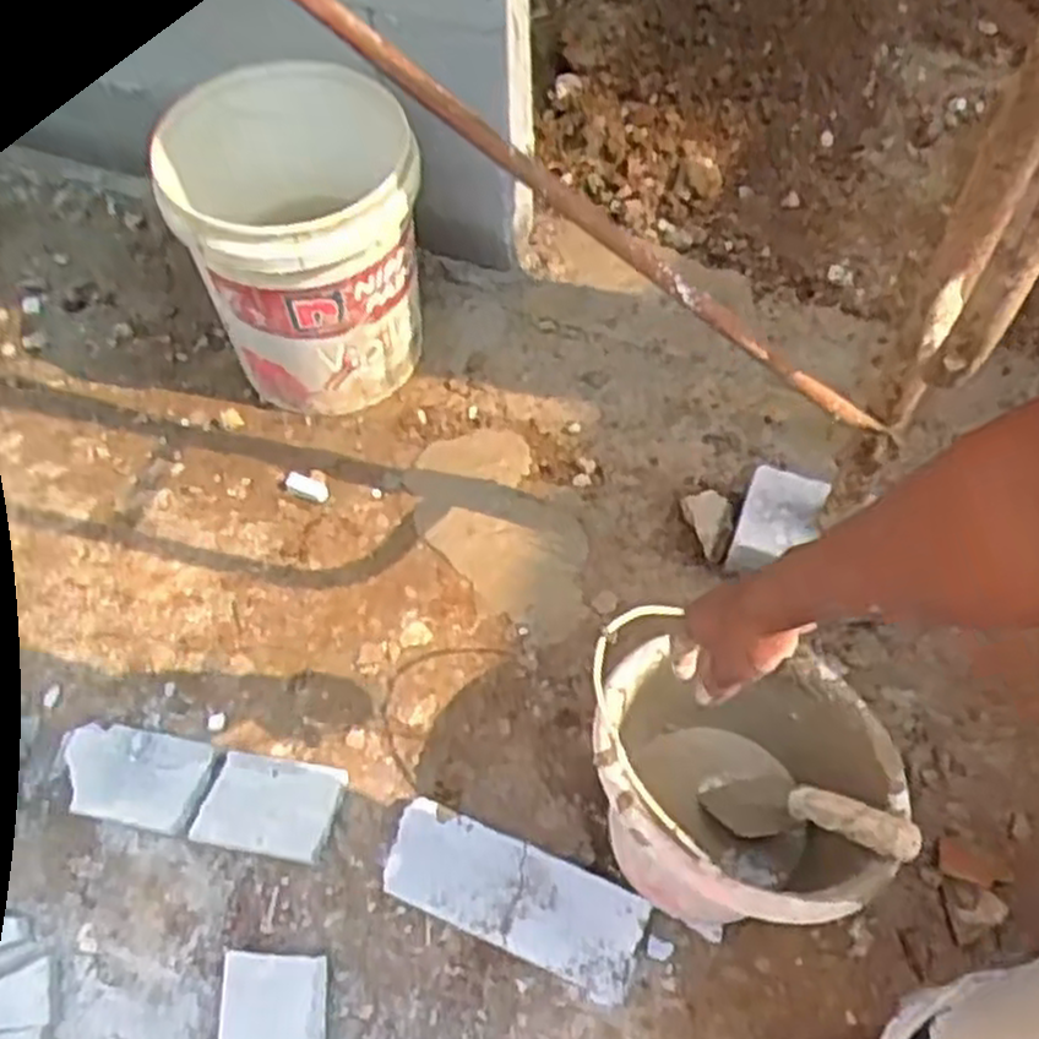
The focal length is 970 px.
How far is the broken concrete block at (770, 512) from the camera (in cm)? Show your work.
Edge pixels: (769, 465), (734, 573)
True span ≈ 14.0 cm
Span in the image = sqrt((769 - 734)^2 + (573 - 465)^2) = 114 px
Depth = focal length * true span / span in the image = 970 * 14.0 / 114 = 119.1 cm
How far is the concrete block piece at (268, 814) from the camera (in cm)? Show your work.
Edge pixels: (207, 794), (334, 818)
True span ≈ 14.1 cm
Span in the image = sqrt((334 - 207)^2 + (818 - 794)^2) = 129 px
Depth = focal length * true span / span in the image = 970 * 14.1 / 129 = 106.0 cm
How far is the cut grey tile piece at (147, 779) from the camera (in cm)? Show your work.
Edge pixels: (62, 747), (209, 780)
True span ≈ 16.9 cm
Span in the image = sqrt((209 - 62)^2 + (780 - 747)^2) = 151 px
Depth = focal length * true span / span in the image = 970 * 16.9 / 151 = 108.6 cm
